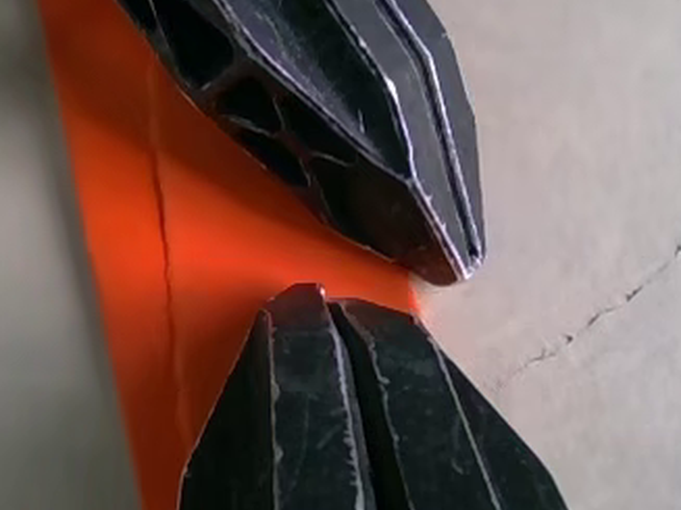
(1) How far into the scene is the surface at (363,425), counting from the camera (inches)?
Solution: 2.8 inches
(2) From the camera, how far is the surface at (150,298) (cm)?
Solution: 10.7 centimetres
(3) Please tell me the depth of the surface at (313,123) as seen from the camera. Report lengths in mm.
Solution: 93 millimetres
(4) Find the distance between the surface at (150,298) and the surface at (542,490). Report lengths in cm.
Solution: 5.8 centimetres
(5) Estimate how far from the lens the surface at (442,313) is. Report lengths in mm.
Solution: 108 millimetres
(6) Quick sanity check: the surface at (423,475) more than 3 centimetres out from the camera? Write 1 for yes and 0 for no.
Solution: 1
